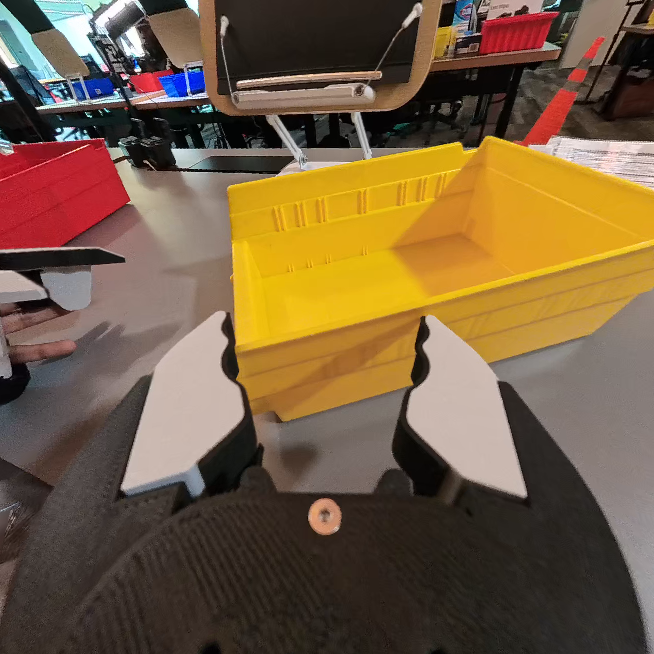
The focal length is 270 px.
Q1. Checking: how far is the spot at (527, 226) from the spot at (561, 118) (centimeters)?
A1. Roughly 300.8 centimeters.

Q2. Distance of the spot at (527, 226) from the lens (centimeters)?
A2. Somewhere near 25.9 centimeters.

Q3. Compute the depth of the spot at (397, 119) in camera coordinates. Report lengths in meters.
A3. About 1.957 meters.

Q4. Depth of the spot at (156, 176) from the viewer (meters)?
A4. 0.647 meters or so.

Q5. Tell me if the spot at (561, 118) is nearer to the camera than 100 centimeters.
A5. no

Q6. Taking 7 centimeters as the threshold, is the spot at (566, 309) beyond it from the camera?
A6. yes

